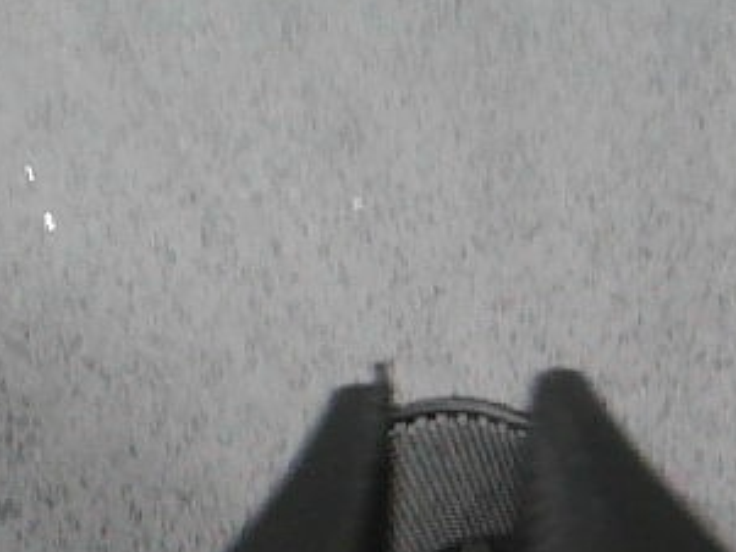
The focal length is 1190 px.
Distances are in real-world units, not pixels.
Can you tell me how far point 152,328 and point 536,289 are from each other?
0.16 m

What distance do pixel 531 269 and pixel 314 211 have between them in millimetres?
101

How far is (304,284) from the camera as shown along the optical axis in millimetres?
498

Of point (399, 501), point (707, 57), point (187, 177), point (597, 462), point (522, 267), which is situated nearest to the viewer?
point (597, 462)

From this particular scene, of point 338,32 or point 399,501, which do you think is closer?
point 399,501

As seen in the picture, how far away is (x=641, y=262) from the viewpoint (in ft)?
1.53

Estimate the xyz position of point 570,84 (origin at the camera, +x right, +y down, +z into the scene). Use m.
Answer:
(0.090, -0.085, 0.521)

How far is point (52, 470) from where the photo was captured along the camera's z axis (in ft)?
1.57

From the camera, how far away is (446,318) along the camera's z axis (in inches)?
18.63

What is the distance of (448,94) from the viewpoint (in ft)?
1.75

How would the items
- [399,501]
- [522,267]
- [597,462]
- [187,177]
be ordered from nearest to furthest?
1. [597,462]
2. [399,501]
3. [522,267]
4. [187,177]

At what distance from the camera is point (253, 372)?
482 mm

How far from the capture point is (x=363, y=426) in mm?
102

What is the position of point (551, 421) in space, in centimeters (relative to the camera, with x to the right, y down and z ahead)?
(1.5, 1.2, 10.1)

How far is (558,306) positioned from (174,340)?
0.16 meters

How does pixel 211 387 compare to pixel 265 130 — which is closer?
pixel 211 387

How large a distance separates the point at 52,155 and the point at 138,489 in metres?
0.18

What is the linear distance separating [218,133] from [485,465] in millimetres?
253

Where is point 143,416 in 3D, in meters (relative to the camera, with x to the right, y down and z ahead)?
(-0.086, 0.053, 0.483)

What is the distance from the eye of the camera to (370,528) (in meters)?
0.09

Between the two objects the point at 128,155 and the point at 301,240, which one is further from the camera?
the point at 128,155

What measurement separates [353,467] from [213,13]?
534 millimetres

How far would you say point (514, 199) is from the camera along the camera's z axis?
0.49 m
